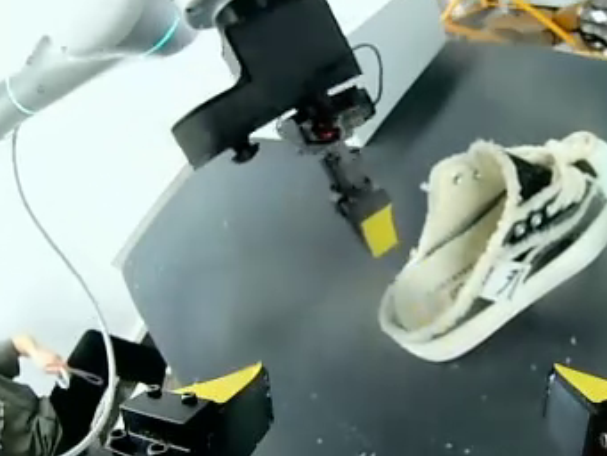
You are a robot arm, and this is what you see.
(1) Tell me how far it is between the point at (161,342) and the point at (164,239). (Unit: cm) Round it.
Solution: That's roughly 22 cm.
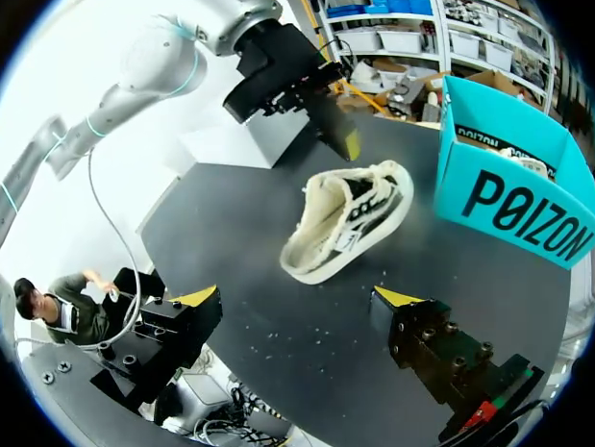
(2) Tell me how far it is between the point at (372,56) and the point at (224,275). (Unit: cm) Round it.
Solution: That's roughly 271 cm.
